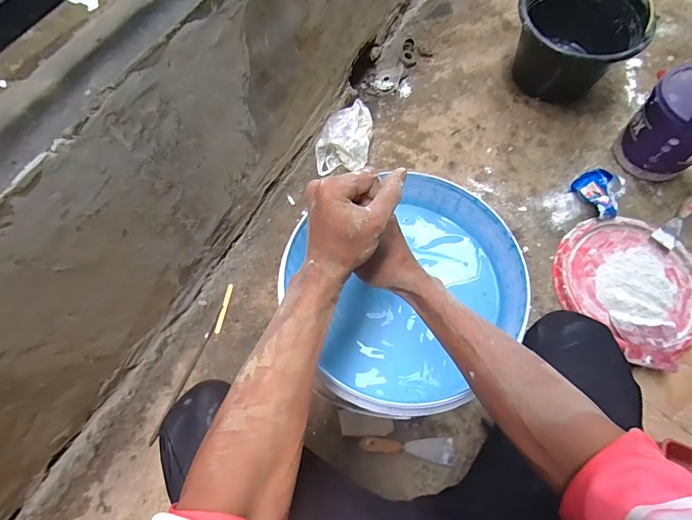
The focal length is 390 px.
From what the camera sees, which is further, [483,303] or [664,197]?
[664,197]

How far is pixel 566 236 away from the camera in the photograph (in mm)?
885

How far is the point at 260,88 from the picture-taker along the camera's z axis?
724mm

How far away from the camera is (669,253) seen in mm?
862

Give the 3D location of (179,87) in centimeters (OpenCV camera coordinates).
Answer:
(-24.1, -25.0, 56.4)

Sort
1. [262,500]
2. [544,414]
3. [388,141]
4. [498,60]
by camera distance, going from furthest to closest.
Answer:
1. [498,60]
2. [388,141]
3. [544,414]
4. [262,500]

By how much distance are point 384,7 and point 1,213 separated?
96.5cm

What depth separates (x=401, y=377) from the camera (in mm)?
538

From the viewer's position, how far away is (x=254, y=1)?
613mm

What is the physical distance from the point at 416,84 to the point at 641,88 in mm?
589

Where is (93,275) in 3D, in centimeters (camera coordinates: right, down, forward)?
(-37.9, 2.3, 58.4)

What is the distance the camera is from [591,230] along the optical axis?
87.2 centimetres

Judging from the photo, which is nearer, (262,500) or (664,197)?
(262,500)

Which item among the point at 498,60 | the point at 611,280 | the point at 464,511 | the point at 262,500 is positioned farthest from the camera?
the point at 498,60

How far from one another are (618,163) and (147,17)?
3.412 feet

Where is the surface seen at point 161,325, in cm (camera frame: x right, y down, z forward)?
(-38.3, 13.6, 80.5)

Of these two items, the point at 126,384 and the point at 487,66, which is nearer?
the point at 126,384

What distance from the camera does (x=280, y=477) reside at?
302 mm

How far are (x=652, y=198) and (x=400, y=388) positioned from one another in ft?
2.696

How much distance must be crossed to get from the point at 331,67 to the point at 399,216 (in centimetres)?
52.3

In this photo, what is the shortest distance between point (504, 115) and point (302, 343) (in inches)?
37.14

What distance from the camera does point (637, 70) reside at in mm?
1067

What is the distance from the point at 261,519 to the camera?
285mm
